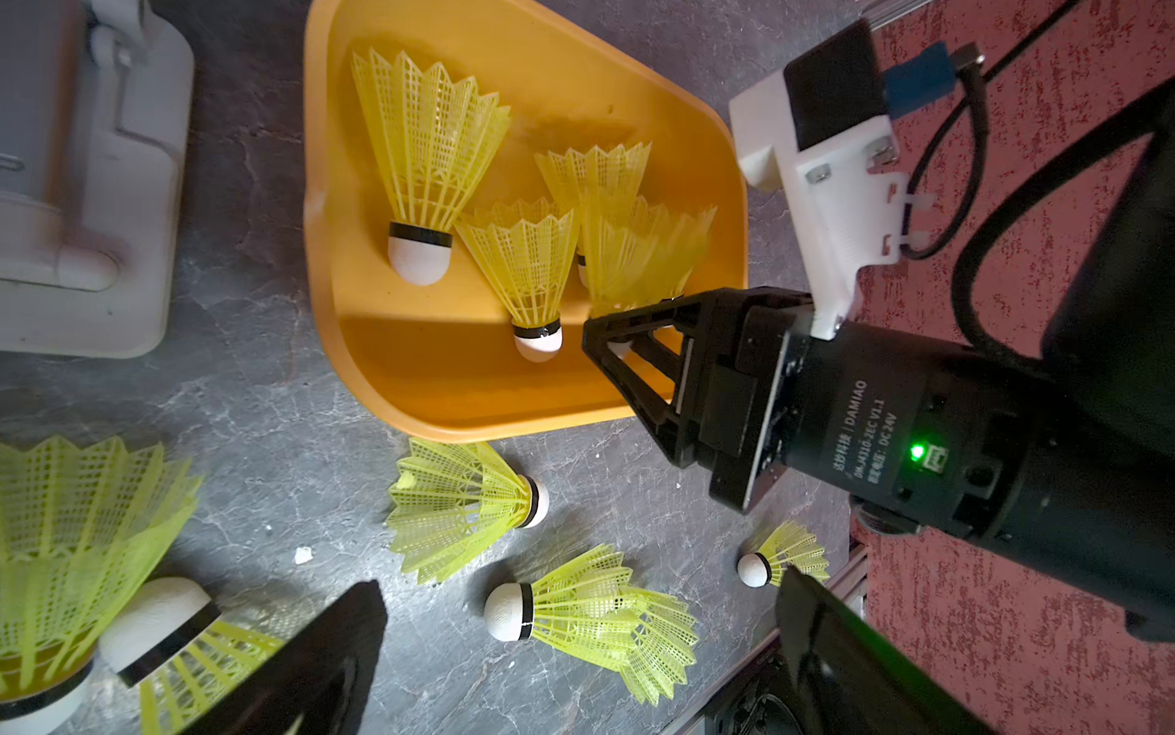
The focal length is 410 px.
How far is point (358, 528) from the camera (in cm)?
19.3
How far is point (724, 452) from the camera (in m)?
0.14
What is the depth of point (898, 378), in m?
0.13
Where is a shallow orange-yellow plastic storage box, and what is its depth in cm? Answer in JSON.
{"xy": [422, 353], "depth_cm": 20.5}
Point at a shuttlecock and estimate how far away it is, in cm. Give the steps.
Pixel: (438, 126)
Edges: (379, 171), (498, 147)
Size in pixels = sqrt((498 - 379)^2 + (171 - 147)^2) = 121 px
Real size ≈ 5.0 cm
Distance = focal length * real size / size in pixels = 410 * 5.0 / 121 = 16.9 cm
